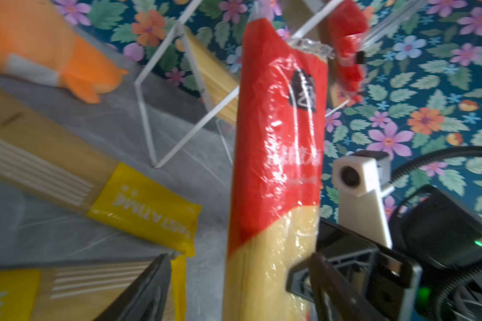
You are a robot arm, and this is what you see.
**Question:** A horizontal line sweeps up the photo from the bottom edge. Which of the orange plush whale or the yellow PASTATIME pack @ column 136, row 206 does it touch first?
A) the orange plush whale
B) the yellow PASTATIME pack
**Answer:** B

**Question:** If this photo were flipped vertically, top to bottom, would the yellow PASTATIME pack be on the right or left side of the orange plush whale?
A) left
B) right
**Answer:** B

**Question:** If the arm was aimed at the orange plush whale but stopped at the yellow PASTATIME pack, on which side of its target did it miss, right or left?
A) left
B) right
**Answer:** B

